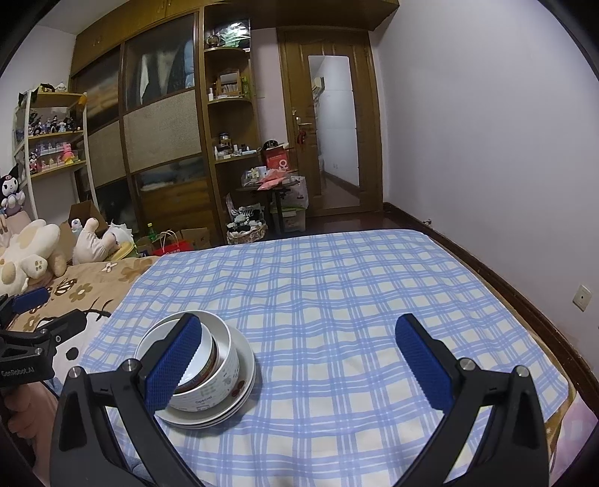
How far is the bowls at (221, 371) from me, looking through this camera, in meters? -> 0.221 m
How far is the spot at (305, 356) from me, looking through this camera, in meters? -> 0.310 m
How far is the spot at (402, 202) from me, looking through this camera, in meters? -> 1.989 m
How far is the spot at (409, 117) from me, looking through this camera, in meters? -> 1.525 m
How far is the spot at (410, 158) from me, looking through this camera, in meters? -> 1.680 m
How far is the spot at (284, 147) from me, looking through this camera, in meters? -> 1.874 m
